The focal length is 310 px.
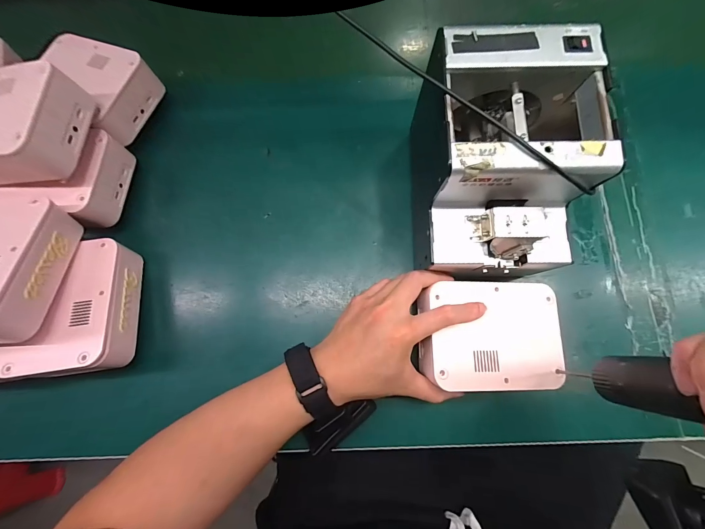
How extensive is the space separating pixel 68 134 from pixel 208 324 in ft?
0.729

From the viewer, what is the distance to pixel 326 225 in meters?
0.371

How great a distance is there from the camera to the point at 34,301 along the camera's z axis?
0.268 meters

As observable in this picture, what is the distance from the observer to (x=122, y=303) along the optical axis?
12.26 inches

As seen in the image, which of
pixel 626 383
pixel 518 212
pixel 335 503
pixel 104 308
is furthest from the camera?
pixel 335 503

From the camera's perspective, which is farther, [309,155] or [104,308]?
[309,155]

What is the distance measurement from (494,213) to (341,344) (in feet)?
0.573

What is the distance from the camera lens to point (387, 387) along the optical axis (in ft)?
0.910

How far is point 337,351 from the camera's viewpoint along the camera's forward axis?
11.24 inches

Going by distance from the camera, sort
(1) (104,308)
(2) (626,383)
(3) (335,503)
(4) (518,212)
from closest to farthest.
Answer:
(2) (626,383) < (4) (518,212) < (1) (104,308) < (3) (335,503)

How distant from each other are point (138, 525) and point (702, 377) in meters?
0.376

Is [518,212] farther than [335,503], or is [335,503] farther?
[335,503]

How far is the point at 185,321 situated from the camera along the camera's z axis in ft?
1.155

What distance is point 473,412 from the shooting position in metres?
0.328

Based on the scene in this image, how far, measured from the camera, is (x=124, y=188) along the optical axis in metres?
0.356

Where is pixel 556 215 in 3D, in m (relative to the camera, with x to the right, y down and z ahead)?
(0.185, -0.044, 0.284)

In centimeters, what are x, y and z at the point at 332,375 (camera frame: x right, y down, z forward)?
(-1.7, 9.6, 27.3)

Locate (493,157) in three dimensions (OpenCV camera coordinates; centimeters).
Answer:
(10.1, -7.7, 22.5)

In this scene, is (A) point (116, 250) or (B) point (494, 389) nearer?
(B) point (494, 389)

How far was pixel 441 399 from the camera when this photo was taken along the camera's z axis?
0.292 m

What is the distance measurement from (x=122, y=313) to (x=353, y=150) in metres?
0.308

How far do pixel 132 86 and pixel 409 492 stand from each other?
1.873 ft

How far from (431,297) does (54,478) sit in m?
1.432
